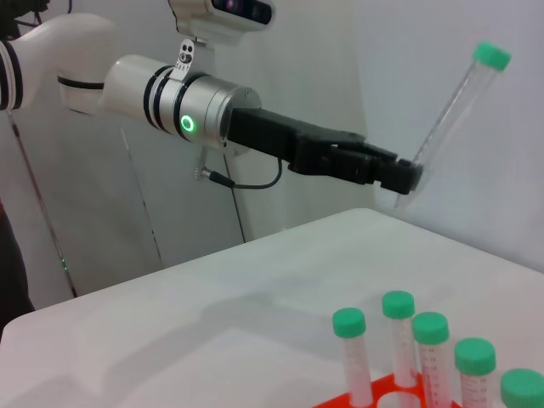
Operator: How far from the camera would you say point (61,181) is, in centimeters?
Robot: roughly 204.0 centimeters
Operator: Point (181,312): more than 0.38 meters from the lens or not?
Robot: yes
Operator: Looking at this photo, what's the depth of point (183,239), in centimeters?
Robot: roughly 219.8 centimeters
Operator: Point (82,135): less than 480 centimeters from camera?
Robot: yes
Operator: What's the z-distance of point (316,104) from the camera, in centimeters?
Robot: roughly 124.1 centimeters
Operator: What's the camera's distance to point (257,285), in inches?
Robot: roughly 27.2 inches
